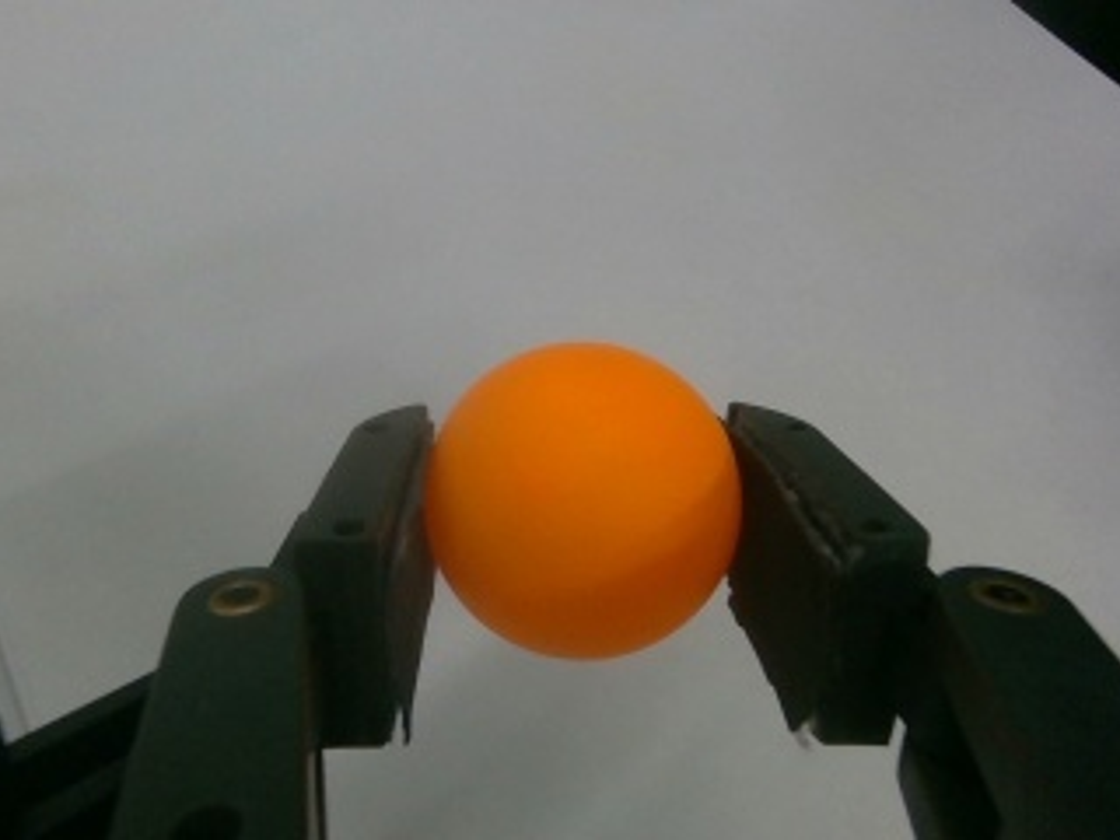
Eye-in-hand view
**Question:** will need to grip the orange ball, how wide is it
(in inches)
**Answer:** 1.4 inches

